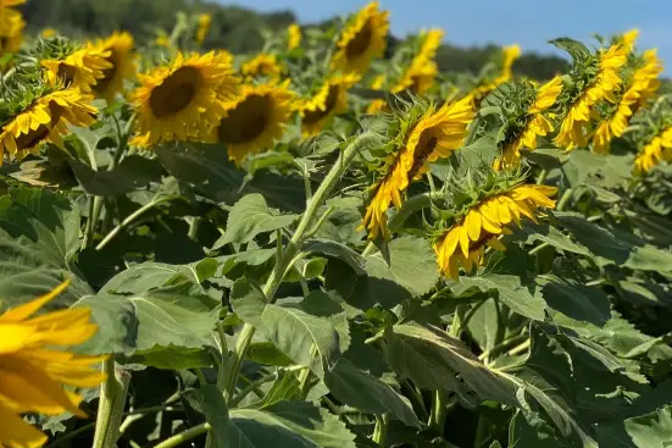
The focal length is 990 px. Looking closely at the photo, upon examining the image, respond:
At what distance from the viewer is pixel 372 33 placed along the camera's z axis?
5046 mm

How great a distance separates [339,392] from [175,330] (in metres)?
0.43

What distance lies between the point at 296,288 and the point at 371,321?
1.32 ft

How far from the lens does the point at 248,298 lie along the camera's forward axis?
5.19 ft

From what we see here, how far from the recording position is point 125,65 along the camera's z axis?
3.46m

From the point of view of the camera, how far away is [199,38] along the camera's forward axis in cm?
651

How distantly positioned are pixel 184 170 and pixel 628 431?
131 cm

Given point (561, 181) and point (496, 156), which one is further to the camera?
point (561, 181)

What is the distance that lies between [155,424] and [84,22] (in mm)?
21713

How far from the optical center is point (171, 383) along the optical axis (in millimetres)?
2503

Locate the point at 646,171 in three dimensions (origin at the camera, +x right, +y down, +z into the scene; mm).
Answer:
(1145, -194, 3636)

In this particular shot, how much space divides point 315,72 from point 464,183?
287cm

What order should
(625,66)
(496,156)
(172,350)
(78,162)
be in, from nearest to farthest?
(172,350) < (496,156) < (78,162) < (625,66)

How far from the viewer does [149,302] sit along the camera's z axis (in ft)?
4.75

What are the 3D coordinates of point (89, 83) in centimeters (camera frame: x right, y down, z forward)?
(-66, -37, 261)

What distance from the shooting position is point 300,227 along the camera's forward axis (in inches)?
67.7

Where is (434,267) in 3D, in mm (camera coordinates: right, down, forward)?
(179, 79, 1792)

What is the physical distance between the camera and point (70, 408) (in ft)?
3.46

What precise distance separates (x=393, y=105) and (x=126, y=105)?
136 centimetres

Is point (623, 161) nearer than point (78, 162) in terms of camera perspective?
No

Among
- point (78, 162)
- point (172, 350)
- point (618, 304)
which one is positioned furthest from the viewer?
point (618, 304)

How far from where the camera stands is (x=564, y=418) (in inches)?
79.7

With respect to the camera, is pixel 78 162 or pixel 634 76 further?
pixel 634 76
